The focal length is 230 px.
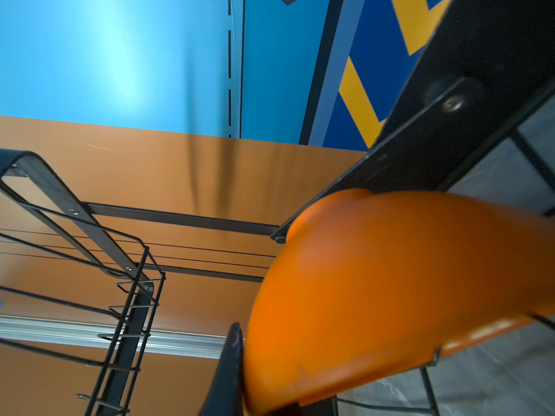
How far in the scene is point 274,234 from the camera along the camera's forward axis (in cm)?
14.5

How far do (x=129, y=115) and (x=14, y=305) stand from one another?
706mm

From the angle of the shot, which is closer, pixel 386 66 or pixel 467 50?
pixel 467 50

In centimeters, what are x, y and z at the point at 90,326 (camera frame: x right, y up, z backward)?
(-53.6, -31.8, -61.7)

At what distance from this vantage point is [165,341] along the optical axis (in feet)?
2.102

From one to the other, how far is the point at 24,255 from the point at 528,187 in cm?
65.9

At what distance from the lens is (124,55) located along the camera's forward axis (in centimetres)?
19.2

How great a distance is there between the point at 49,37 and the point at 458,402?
375mm

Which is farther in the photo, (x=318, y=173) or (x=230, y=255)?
(x=230, y=255)

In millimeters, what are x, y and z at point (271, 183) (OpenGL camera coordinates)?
(-9, 29, -294)

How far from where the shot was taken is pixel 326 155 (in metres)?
0.268

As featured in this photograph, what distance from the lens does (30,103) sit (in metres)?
0.213

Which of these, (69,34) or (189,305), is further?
(189,305)

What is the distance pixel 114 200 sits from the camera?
307 millimetres

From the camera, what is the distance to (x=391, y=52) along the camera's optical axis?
20.1 centimetres

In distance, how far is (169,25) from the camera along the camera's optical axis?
0.180 metres

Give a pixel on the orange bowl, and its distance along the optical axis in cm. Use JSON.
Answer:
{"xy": [394, 287], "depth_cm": 5.6}

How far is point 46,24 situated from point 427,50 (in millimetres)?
279
